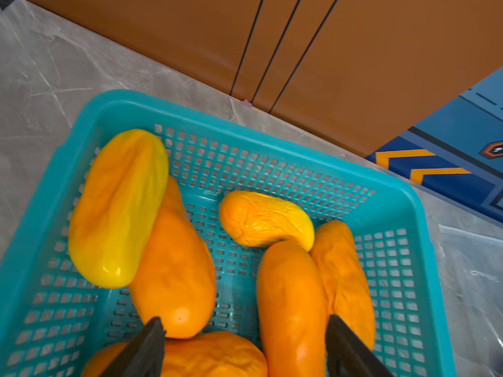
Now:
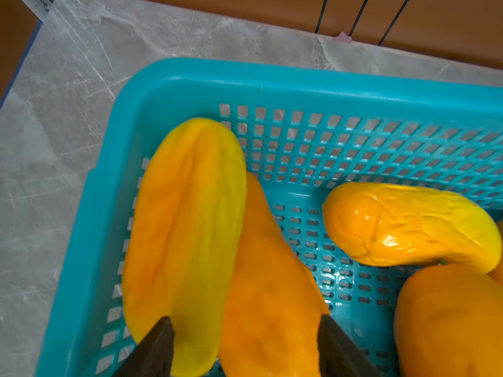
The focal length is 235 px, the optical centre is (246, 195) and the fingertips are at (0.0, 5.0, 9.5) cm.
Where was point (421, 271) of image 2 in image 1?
[271, 246]
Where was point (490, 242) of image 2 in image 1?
[307, 230]
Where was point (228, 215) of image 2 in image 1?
[154, 189]
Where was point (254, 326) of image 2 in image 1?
[161, 267]
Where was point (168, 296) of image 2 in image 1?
[108, 228]
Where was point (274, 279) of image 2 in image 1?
[179, 240]
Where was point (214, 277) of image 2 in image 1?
[140, 223]
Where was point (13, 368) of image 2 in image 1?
out of view
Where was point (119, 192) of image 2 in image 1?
[77, 165]
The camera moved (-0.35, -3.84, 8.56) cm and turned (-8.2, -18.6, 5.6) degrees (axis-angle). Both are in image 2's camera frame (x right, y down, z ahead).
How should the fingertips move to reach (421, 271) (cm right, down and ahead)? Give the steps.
Match in image 1: (271, 246)
Lens distortion: small
Corrected for the turn = (271, 246) rotated by (8.2, 18.6, -5.6) degrees = (356, 208)
Disparity in x = 356 − 421 = -65 px
Pixels from centre = 356 − 246 = 110 px
Depth = (focal length × move right − pixels from centre × move ahead) ÷ disparity = (235 × (-0.35) − 110 × 8.56) ÷ (-65) = (-82.25 − 941.6) ÷ (-65) = -1023.85 ÷ (-65) = 15.8 cm
Right of the camera ≈ 11.8 cm
Down from the camera ≈ 4.8 cm
From the fingertips = (right, down, depth) − fingertips = (11.8, 4.8, 15.8) − (0.0, 5.0, 9.5) = (11.8, -0.2, 6.3) cm
Between the fingers? no
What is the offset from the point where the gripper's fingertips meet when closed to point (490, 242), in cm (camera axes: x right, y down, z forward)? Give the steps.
Match in image 1: (307, 230)
Lens distortion: small
Corrected for the turn = (307, 230) rotated by (8.2, 18.6, -5.6) degrees = (400, 188)
Disparity in x = 400 − 490 = -90 px
Pixels from centre = 400 − 246 = 154 px
Depth = (focal length × move right − pixels from centre × move ahead) ÷ disparity = (235 × (-0.35) − 154 × 8.56) ÷ (-90) = (-82.25 − 1318.24) ÷ (-90) = -1400.49 ÷ (-90) = 15.6 cm
Right of the camera ≈ 16.3 cm
Down from the camera ≈ 2.9 cm
From the fingertips = (right, down, depth) − fingertips = (16.3, 2.9, 15.6) − (0.0, 5.0, 9.5) = (16.3, -2.1, 6.1) cm
Between the fingers? no
